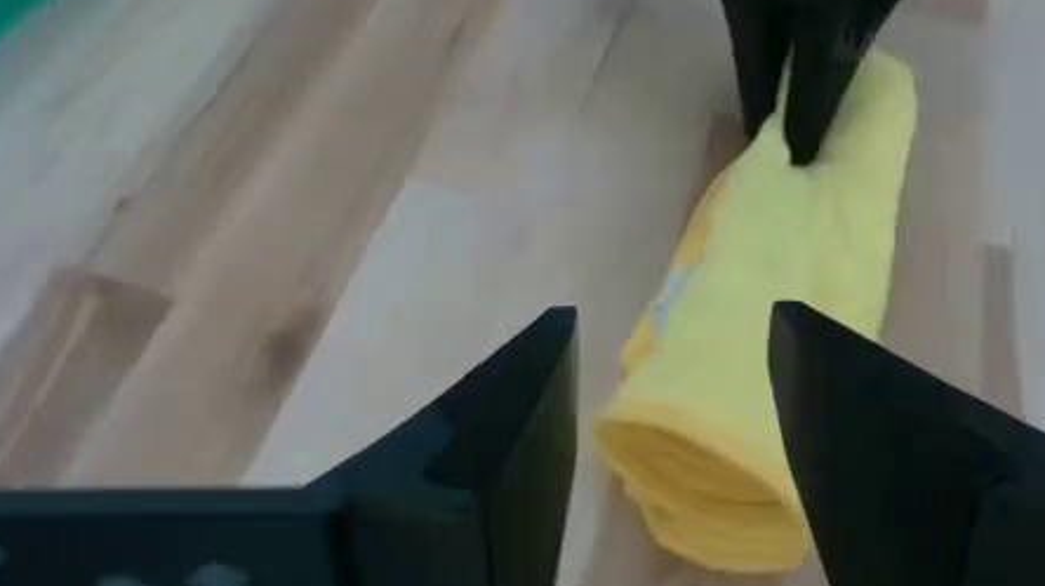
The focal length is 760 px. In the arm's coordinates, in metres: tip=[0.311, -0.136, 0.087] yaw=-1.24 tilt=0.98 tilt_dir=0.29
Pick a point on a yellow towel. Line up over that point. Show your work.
Yellow towel: pixel (815, 260)
Where the gripper would land: (617, 517)
Gap right in the image ≈ 0.056 m
Gap up in the image ≈ 0.065 m
Image right, in the arm's axes = (cos(yaw), sin(yaw)) = (cos(-1.24), sin(-1.24)) = (0.325, -0.946)
Image up, in the arm's axes = (-sin(yaw), cos(yaw)) = (0.946, 0.325)
Move = gap right × image right + gap up × image up = 0.056 × (0.325, -0.946) + 0.065 × (0.946, 0.325) = (0.080, -0.032) m
Target = tip + move = (0.311, -0.136) + (0.080, -0.032) = (0.391, -0.168) m
Distance to move = √(0.080² + (-0.032)²) = 0.086 m
Lined up before moving (within 0.02 m)? 0.086 ≥ 0.02, so no
